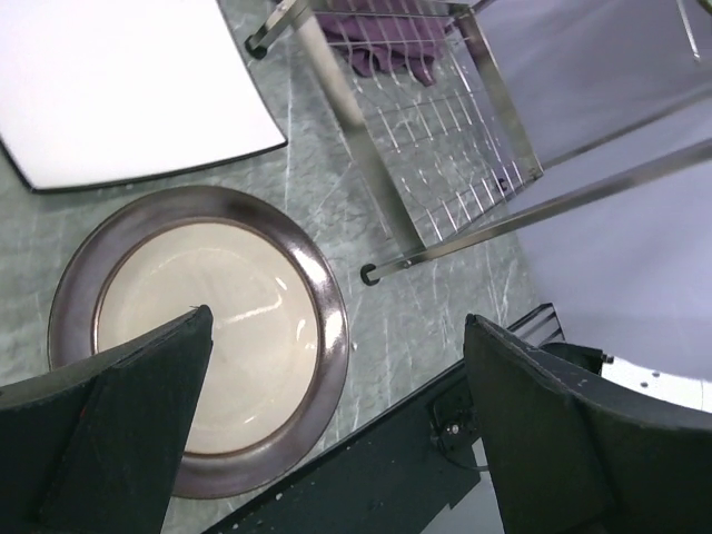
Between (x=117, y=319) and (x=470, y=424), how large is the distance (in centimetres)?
38.8

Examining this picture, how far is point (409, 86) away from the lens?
0.614 meters

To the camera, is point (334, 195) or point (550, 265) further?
point (550, 265)

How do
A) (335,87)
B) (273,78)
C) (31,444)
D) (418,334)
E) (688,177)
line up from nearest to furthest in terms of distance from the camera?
(31,444), (335,87), (273,78), (418,334), (688,177)

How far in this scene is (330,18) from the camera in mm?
478

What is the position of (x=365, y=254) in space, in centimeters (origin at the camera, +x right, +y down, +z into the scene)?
(1.2, -1.7, 47.5)

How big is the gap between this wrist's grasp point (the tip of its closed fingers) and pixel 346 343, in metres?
0.250

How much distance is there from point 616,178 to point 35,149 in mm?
377

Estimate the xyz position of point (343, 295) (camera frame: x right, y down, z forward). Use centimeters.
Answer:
(-1.1, 2.6, 44.0)

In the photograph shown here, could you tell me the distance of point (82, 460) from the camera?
0.081 metres

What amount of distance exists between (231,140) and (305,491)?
30.1cm

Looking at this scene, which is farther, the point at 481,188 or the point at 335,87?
the point at 481,188

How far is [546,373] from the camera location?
0.299 feet

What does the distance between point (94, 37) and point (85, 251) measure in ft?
0.547

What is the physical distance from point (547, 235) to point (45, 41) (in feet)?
2.254

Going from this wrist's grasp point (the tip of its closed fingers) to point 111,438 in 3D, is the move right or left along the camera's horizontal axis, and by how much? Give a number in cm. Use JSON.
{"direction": "left", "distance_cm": 4.5}

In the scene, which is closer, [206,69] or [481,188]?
[206,69]

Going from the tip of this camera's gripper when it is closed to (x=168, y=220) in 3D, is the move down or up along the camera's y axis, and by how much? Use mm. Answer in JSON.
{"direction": "up", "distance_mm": 54}

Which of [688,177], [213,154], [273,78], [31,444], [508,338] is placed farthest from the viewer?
[688,177]

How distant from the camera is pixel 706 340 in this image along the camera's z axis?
619mm

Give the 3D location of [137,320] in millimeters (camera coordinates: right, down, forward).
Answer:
(-153, 36, 304)

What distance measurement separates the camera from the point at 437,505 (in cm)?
45.3

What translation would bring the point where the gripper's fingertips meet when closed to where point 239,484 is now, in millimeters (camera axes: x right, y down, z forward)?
(-72, 128, 145)

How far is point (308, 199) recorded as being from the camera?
0.439 m

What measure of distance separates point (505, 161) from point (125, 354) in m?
0.697

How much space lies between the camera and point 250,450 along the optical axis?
316 millimetres

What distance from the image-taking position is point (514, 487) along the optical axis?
100mm
